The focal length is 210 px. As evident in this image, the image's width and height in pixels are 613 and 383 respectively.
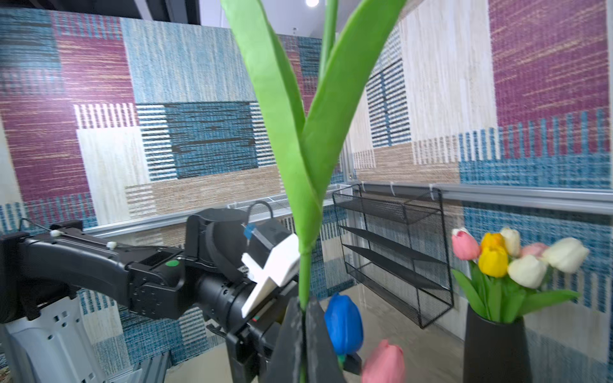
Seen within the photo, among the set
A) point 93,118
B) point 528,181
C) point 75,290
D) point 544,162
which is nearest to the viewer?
point 75,290

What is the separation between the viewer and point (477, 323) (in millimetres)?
354

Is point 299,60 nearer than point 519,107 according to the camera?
No

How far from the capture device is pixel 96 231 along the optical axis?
57.9 cm

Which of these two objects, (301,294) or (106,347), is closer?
(301,294)

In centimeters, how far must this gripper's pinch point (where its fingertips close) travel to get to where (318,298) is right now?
88.0

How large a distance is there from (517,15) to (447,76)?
0.441 feet

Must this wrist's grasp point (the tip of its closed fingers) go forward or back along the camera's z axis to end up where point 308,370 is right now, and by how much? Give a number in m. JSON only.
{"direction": "back", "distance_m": 0.032}

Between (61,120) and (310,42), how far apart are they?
78.9 cm

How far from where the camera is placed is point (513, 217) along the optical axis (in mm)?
443

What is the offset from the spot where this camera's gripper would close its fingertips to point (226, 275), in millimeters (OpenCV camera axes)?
(-82, 37, 139)

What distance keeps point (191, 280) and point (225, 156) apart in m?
0.514

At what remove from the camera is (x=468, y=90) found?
46.4cm

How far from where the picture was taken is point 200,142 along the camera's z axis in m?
0.689

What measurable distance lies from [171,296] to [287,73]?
0.925 ft

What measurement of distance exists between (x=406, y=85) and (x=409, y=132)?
0.121 metres

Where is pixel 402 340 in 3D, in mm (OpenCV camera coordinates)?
(274, 392, 594)

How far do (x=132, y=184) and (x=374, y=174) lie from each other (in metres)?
0.770

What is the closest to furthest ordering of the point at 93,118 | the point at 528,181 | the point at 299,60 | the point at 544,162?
the point at 544,162 < the point at 528,181 < the point at 93,118 < the point at 299,60

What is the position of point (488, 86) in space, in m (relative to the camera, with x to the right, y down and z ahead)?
(0.372, -0.193, 0.432)

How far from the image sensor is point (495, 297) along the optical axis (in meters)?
0.327

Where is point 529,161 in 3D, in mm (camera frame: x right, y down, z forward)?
(423, -49, 402)

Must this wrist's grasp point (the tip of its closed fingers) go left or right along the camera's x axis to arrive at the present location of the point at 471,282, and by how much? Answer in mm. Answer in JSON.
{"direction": "right", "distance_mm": 289}

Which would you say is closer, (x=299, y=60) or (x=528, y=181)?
(x=528, y=181)

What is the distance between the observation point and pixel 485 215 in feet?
1.604

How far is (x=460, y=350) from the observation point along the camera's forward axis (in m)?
0.542

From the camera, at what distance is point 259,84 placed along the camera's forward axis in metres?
0.065
